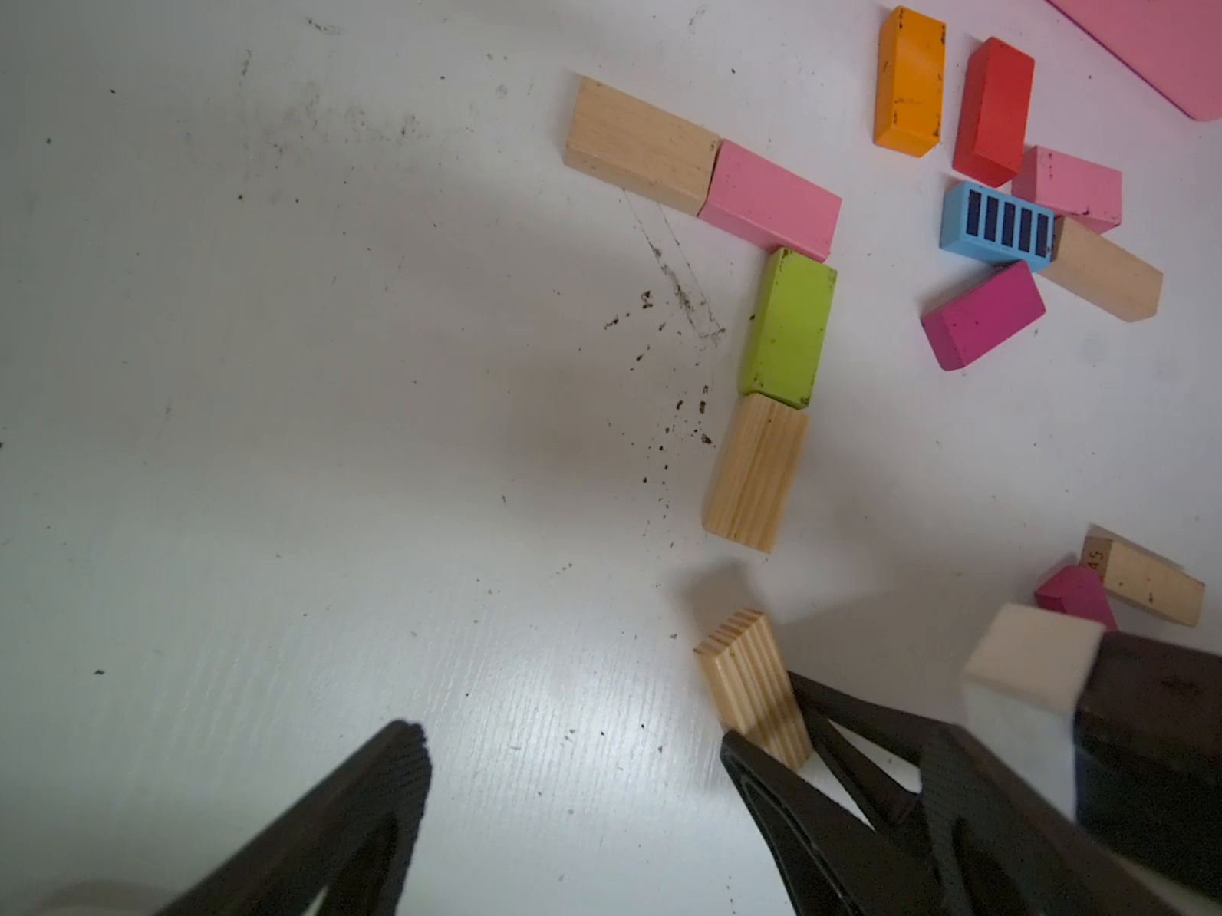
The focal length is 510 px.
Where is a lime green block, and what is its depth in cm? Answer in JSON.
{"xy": [789, 325], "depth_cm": 22.1}
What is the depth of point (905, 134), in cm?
24.4
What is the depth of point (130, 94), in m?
0.175
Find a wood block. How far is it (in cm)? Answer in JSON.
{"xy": [757, 473], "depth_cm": 21.6}
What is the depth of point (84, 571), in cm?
16.8
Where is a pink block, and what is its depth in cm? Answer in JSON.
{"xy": [770, 198], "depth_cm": 22.1}
